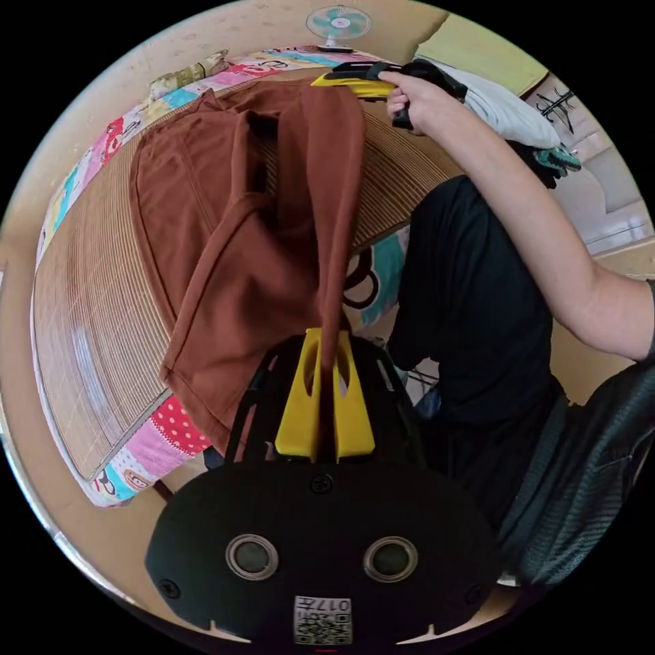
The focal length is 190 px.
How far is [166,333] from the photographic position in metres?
0.138
